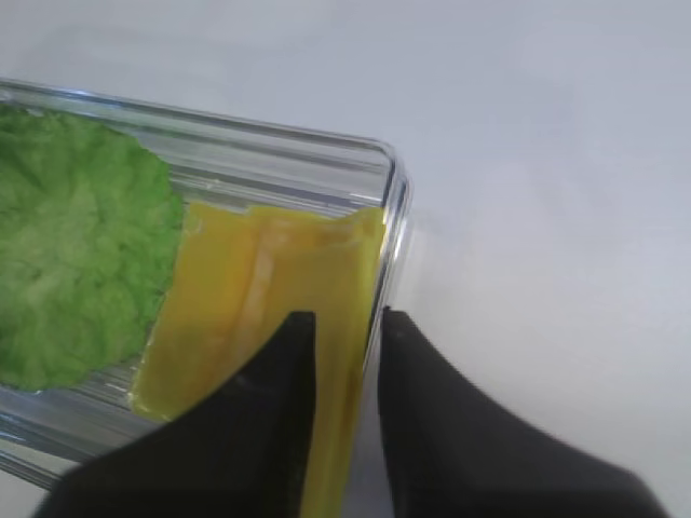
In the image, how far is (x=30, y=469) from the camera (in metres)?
0.25

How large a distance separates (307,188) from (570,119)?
0.383 ft

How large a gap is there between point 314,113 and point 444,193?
73 millimetres

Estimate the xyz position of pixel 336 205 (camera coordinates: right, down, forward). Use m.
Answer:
(-0.006, -0.017, 0.238)

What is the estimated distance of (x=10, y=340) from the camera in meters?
0.22

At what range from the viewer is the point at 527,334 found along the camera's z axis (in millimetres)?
210

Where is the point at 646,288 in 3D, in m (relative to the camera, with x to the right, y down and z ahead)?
(0.114, 0.018, 0.203)

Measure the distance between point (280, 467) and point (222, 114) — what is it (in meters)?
0.21

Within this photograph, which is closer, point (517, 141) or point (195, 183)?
point (517, 141)

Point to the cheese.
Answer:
(337, 368)

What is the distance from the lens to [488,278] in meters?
0.22

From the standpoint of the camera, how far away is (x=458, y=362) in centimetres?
21.5

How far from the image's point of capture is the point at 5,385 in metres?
0.22

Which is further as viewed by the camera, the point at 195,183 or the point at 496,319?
the point at 195,183

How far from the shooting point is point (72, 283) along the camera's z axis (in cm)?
22.6

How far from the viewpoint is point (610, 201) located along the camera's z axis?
0.21 metres

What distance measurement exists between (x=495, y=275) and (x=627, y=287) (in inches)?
1.93
